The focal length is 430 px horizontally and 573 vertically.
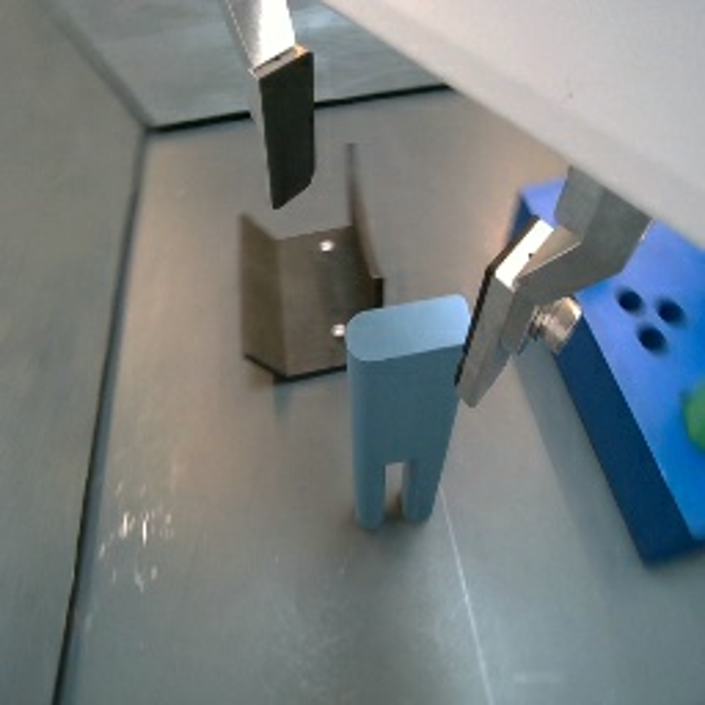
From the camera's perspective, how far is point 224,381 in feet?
1.149

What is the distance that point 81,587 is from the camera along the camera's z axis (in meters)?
0.282

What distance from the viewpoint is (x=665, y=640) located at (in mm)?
256

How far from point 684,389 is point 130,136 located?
0.548 meters

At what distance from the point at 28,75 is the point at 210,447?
347 millimetres

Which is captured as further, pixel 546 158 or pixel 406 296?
pixel 546 158

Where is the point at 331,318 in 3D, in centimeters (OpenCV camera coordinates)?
(-1.1, -2.4, 36.6)

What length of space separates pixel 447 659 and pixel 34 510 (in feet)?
0.887

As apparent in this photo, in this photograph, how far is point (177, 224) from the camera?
17.22 inches

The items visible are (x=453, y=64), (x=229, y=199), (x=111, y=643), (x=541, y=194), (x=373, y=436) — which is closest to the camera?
(x=453, y=64)

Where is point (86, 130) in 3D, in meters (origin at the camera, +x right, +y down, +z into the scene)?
(-0.268, -0.175, 0.444)

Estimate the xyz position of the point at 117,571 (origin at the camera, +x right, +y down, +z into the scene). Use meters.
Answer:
(-0.152, 0.109, 0.286)

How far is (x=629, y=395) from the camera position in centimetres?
27.3

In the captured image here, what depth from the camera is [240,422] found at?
333 millimetres

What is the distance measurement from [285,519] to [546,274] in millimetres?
242

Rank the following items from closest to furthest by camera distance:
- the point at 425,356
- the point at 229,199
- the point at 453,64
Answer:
the point at 453,64 < the point at 425,356 < the point at 229,199

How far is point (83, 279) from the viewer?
1.214ft

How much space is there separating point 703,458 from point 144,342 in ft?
1.335

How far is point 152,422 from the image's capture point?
33.6 cm

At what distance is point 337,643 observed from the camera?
0.861ft

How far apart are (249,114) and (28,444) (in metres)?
0.359

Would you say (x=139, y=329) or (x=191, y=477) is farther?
(x=139, y=329)
